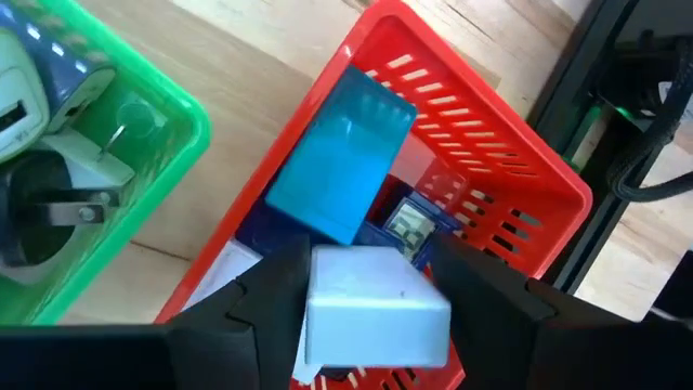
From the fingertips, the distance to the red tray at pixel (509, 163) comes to 7 cm.
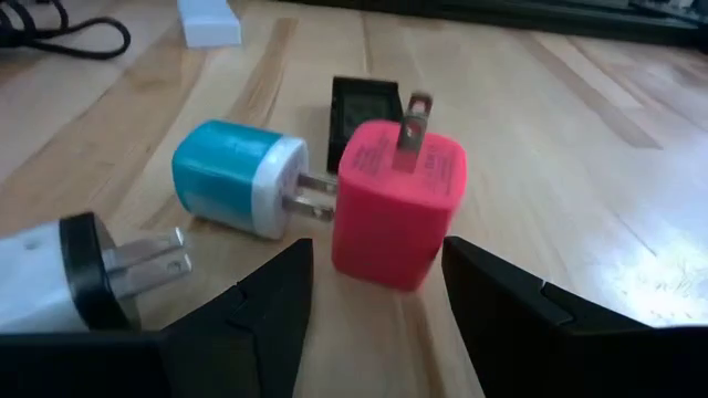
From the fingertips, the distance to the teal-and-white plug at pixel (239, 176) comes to 5 cm.
